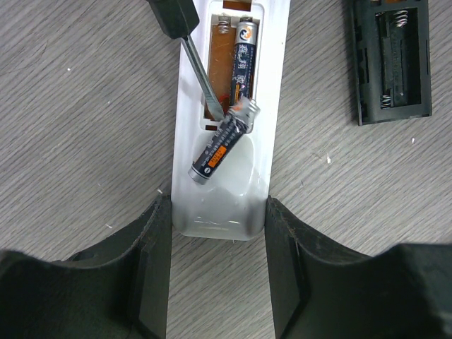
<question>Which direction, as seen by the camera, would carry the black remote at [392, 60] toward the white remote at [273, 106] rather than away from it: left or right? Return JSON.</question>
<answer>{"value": "left"}</answer>
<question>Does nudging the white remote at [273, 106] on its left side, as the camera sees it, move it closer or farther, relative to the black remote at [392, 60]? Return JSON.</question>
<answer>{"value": "closer"}</answer>
